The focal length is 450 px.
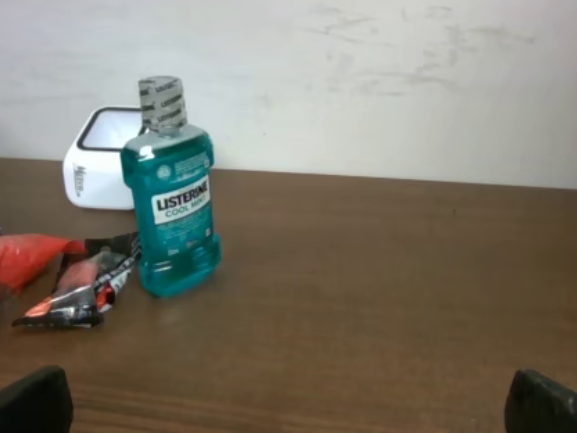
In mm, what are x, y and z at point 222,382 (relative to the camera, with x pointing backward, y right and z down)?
(-304, -45, 113)

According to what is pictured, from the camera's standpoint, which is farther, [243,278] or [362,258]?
[362,258]

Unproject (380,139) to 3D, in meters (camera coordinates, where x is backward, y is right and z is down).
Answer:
(-0.605, 0.123, -0.103)

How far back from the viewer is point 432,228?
0.50 m

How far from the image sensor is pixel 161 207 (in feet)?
1.13

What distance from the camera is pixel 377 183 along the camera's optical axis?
0.61 meters

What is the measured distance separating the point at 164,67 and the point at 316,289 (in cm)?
36.8

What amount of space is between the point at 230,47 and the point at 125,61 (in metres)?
0.14

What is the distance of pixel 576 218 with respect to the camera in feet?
1.75

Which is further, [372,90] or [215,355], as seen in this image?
[372,90]

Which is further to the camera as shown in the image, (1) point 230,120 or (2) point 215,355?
(1) point 230,120

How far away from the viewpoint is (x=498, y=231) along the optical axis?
500 mm

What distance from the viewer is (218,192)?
57.0cm

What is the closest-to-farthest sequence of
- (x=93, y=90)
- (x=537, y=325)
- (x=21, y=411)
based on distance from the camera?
(x=21, y=411) < (x=537, y=325) < (x=93, y=90)

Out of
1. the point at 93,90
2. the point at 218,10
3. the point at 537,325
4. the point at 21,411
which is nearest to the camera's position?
the point at 21,411

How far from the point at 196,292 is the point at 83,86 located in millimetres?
377

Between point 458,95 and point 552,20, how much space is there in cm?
12.7

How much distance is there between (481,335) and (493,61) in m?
0.36

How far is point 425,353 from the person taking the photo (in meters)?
0.33

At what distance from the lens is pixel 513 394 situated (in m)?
0.09

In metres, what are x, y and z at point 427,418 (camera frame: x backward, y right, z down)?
(-0.283, 0.089, 0.128)

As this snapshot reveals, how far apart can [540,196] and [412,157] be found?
0.17 meters

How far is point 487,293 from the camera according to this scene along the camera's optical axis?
39.9 centimetres
